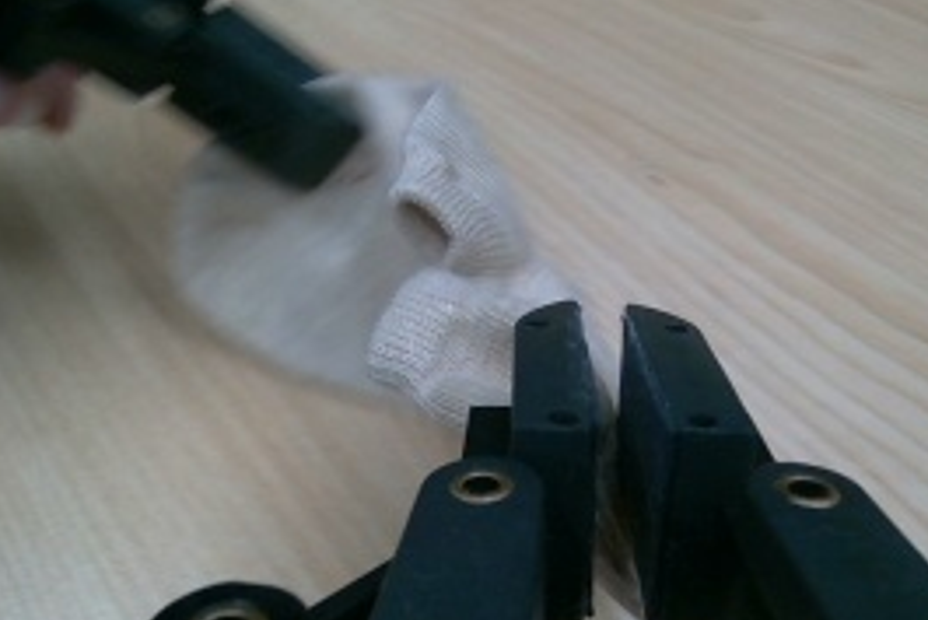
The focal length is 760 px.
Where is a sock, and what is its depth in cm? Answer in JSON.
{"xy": [376, 274], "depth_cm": 17.6}
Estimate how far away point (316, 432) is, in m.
0.180
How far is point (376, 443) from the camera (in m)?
0.179
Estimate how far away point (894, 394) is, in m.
0.192
